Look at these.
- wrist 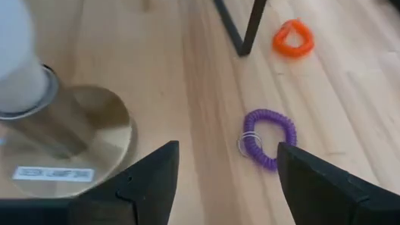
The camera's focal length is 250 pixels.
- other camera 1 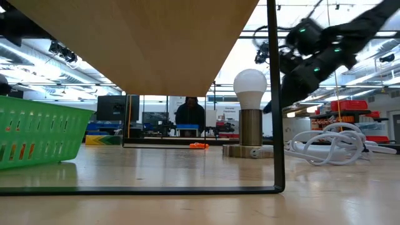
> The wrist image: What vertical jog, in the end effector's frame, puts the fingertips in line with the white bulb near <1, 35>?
up by 4.9 cm
